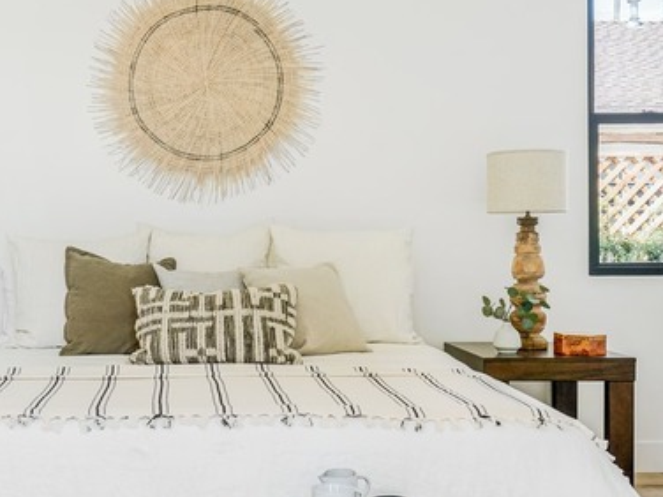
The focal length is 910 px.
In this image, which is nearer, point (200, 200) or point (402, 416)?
point (402, 416)

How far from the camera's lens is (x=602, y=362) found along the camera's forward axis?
11.7 feet

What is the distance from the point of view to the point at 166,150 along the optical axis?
4.13m

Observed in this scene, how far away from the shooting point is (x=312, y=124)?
4247 mm

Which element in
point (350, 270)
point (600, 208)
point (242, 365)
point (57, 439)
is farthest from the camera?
point (600, 208)

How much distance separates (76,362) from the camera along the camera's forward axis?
306cm

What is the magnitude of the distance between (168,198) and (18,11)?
1.11m

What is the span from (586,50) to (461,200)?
2.94 feet

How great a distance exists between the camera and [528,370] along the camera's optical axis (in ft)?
11.6

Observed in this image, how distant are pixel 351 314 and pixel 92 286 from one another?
98cm

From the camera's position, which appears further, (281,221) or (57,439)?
(281,221)

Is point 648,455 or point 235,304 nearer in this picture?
point 235,304

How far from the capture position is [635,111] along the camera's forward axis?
4512 mm

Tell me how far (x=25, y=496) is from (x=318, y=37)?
9.23ft

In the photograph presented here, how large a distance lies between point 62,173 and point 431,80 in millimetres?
1753

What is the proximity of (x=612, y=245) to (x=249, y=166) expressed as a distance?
1745mm

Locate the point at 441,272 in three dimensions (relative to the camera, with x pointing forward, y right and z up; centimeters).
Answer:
(431, 50, -11)

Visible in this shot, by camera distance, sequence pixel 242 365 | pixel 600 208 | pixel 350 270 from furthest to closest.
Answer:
pixel 600 208 > pixel 350 270 > pixel 242 365

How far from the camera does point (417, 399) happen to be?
238 cm

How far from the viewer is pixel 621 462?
11.3 ft

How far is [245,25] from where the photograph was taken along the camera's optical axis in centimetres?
422

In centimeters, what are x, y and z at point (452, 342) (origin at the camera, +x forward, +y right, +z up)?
(414, 52, -42)

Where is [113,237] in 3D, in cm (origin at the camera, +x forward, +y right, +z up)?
(398, -97, 5)
